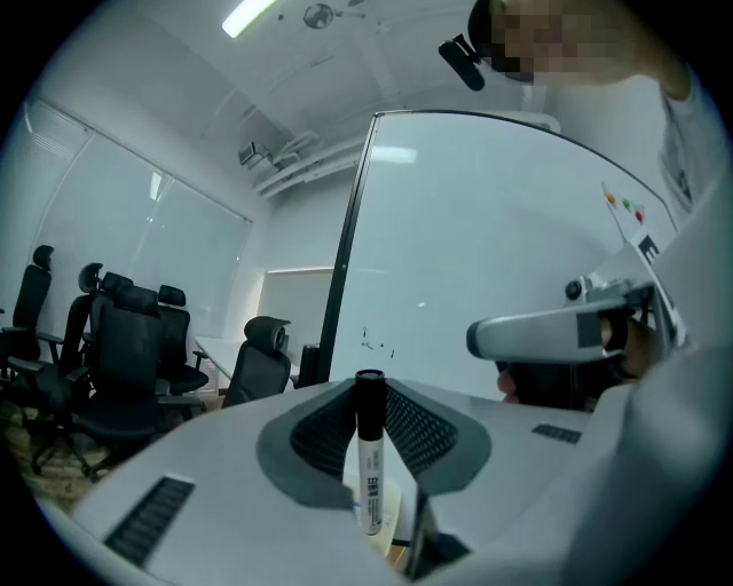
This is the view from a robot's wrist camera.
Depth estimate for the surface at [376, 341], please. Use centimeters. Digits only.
20.5
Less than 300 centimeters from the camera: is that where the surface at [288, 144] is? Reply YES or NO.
YES
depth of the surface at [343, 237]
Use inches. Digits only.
9.7
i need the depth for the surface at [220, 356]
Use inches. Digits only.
43.8
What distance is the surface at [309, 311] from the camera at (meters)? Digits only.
1.721
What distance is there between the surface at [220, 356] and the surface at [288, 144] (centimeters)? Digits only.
244.6
